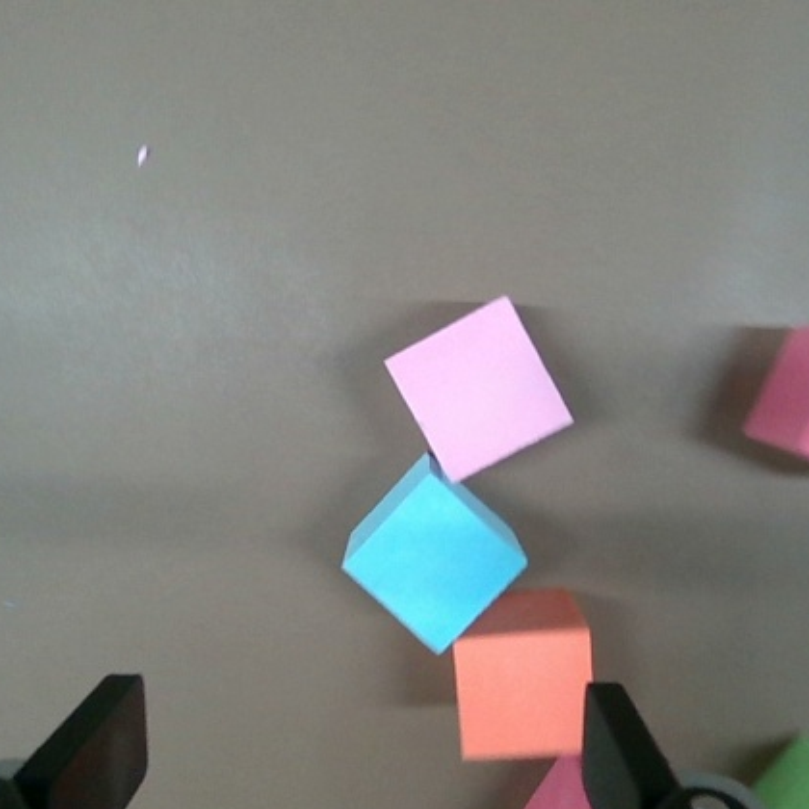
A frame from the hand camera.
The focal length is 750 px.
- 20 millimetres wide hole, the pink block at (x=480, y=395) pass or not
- No.
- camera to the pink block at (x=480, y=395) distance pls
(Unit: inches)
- 12.6 inches.
